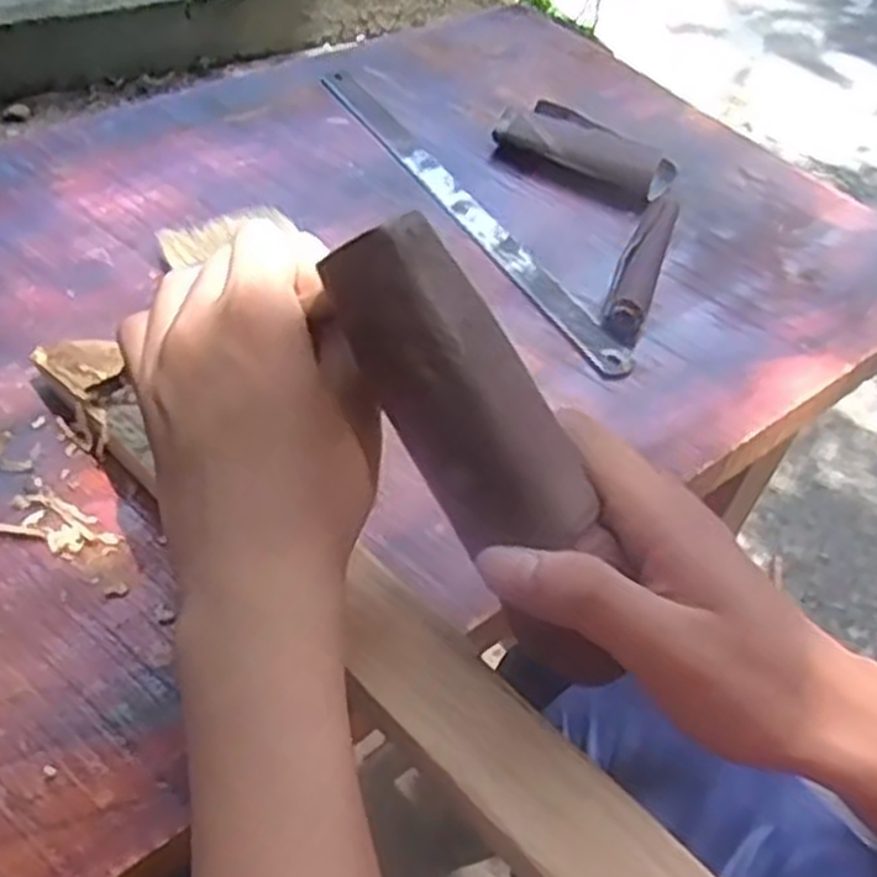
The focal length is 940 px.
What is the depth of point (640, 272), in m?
0.486
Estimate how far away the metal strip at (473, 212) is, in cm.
53.7
